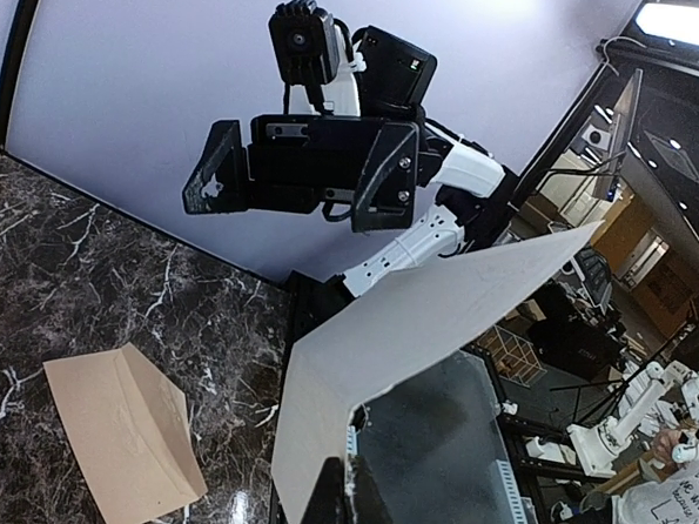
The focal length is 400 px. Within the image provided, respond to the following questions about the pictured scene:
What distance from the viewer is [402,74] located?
29.7 centimetres

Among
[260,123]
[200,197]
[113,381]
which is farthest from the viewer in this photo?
[113,381]

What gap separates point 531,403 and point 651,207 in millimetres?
3740

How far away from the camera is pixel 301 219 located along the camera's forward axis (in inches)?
30.28

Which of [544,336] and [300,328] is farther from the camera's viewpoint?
[544,336]

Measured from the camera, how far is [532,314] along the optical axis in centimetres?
334.6

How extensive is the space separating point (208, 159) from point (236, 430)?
38.0 cm

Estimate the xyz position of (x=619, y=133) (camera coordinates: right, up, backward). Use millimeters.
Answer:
(454, 213, -547)

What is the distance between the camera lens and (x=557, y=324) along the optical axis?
10.621ft

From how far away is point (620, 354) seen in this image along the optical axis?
11.250ft

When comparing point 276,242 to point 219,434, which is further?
point 276,242

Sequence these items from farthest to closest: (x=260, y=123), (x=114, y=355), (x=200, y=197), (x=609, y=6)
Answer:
(x=609, y=6) > (x=114, y=355) > (x=260, y=123) > (x=200, y=197)

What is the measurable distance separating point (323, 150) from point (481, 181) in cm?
31.1

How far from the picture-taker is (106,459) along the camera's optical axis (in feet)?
1.123

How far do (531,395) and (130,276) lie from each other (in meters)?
2.909

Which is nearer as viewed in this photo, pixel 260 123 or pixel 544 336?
pixel 260 123

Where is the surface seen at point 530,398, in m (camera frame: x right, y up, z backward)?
(1.336, -1.005, -2.657)

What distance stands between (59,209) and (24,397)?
1.199 feet

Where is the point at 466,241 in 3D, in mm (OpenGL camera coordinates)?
(179, 31, -596)

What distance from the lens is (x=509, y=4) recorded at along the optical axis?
554 millimetres

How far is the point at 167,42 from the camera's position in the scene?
0.566 m

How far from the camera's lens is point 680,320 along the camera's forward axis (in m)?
3.865

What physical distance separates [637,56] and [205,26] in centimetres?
72.0
